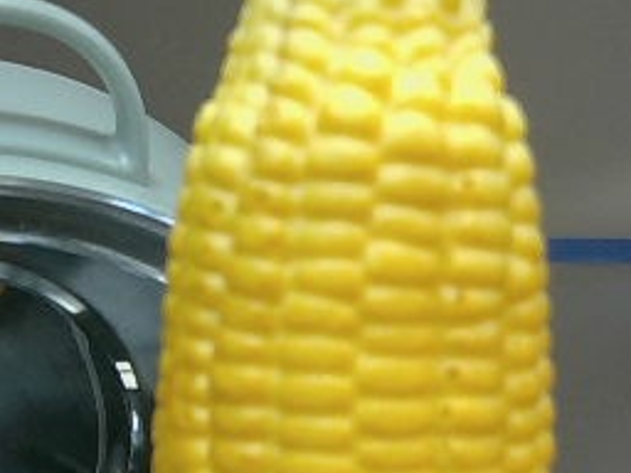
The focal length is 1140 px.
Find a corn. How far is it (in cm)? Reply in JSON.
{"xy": [351, 452], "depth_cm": 11.0}
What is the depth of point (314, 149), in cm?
10.7
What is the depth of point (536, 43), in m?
0.416
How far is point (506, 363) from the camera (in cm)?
11.5
